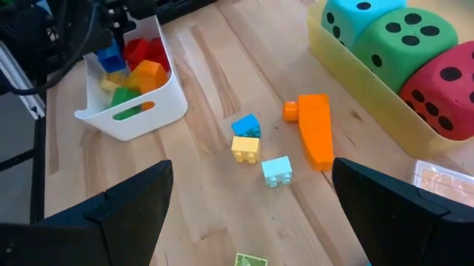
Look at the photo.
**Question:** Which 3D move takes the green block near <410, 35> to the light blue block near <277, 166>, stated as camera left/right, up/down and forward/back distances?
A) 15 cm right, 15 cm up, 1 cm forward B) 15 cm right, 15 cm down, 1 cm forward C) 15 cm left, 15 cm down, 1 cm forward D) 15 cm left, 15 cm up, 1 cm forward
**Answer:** C

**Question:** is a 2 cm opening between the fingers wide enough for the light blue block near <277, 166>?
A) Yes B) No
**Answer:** B

